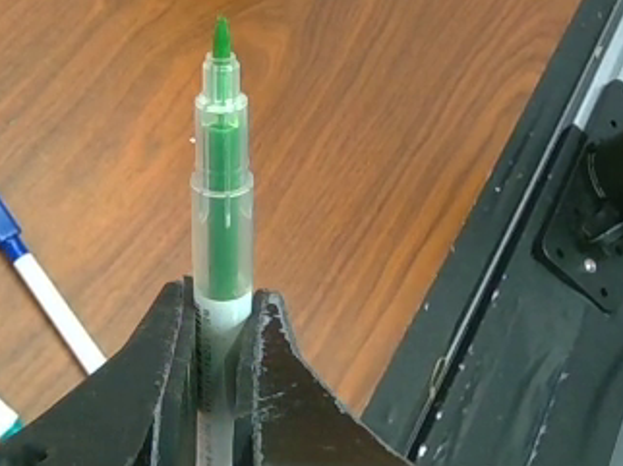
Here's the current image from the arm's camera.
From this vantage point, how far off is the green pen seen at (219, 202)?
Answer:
4.4 in.
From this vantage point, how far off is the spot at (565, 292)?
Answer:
19.8 in.
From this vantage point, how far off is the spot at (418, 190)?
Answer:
19.0 in.
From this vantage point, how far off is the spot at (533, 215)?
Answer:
20.2 in.
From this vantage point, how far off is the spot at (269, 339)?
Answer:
4.4 in.
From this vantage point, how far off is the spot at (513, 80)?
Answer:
22.2 in.
